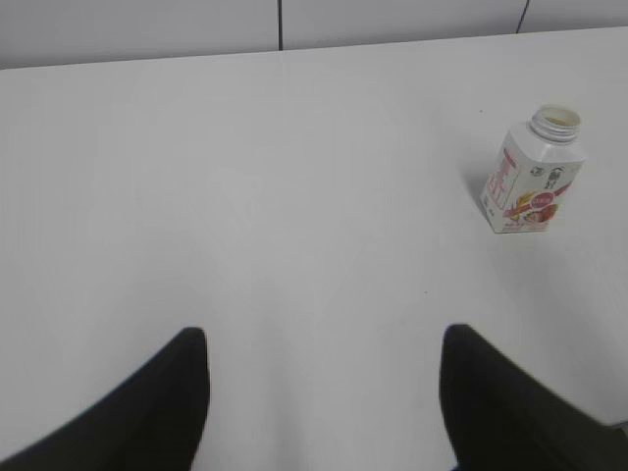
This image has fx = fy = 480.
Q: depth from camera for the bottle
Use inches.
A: 16.1 inches
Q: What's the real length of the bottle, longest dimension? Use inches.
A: 5.0 inches
